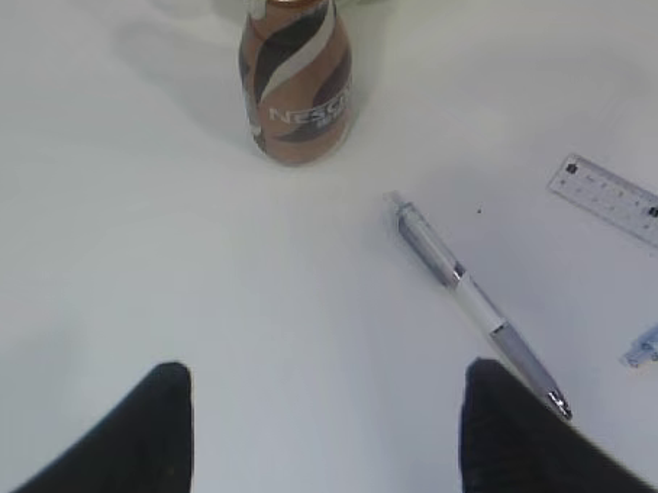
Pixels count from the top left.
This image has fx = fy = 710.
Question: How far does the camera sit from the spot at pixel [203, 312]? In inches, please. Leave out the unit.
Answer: 15.2

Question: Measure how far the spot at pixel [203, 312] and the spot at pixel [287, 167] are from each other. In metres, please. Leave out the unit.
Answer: 0.097

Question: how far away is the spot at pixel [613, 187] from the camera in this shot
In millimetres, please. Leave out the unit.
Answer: 412

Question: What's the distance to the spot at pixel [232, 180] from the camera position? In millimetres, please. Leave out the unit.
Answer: 411

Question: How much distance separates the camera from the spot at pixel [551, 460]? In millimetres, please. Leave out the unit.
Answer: 88

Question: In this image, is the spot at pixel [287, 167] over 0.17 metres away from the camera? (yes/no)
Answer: yes

